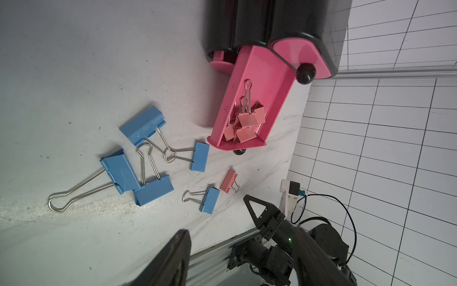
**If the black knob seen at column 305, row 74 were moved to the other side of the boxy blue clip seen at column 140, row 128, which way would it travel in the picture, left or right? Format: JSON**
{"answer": "left"}

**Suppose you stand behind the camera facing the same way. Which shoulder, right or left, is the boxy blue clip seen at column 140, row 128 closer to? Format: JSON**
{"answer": "left"}

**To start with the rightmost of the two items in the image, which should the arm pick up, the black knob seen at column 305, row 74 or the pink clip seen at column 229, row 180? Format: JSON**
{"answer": "the black knob"}

